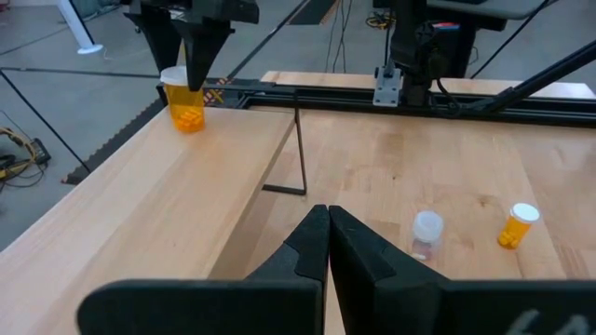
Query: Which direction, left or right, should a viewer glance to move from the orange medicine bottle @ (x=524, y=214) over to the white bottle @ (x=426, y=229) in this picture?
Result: Left
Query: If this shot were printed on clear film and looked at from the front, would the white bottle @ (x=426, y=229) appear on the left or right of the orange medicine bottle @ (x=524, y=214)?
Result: Left
